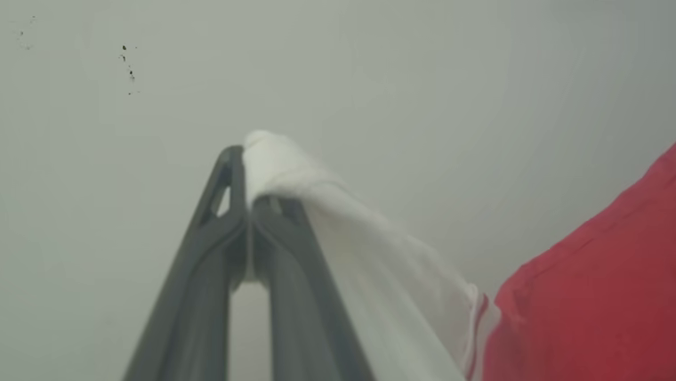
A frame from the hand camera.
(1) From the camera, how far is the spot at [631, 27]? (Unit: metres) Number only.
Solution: 0.660
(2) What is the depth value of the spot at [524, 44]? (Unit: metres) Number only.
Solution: 0.611
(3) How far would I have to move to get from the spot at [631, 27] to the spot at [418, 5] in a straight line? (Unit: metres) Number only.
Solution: 0.332
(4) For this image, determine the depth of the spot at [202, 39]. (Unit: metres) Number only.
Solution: 0.477
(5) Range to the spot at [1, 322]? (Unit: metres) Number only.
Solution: 0.363
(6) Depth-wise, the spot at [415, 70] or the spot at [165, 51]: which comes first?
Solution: spot at [165, 51]
